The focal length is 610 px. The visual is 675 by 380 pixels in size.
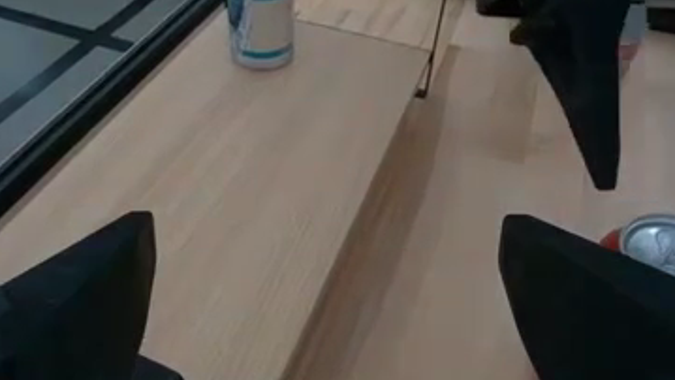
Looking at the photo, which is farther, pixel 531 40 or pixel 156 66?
pixel 156 66

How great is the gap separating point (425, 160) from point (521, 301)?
0.398 m

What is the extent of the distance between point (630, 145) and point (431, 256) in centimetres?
22.2

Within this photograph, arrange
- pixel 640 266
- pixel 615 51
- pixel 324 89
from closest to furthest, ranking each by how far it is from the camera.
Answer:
1. pixel 640 266
2. pixel 615 51
3. pixel 324 89

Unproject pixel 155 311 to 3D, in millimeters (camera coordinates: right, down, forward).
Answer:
(-101, 66, 332)

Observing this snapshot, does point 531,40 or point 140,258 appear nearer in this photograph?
point 140,258

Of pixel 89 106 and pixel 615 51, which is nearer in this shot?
pixel 615 51

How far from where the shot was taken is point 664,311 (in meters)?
0.075

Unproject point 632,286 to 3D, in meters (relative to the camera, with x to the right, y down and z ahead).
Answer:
(0.038, 0.012, 0.082)

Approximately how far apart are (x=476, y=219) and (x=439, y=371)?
0.420 feet

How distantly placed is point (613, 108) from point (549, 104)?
1.089ft

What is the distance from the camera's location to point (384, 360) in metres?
0.375

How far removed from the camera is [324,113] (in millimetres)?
458

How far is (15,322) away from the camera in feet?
0.204

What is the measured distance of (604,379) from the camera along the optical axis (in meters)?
0.086

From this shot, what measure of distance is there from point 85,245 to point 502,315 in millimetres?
355

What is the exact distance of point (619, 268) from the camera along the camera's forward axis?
88 millimetres

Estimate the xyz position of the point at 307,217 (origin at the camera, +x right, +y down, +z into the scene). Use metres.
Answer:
(-0.020, 0.017, 0.387)

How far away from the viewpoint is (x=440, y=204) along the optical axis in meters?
0.467

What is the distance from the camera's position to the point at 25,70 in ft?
6.617

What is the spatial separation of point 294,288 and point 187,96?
194 mm

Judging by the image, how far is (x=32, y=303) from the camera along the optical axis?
6.7cm

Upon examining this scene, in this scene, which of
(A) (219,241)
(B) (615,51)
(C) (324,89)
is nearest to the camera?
(B) (615,51)
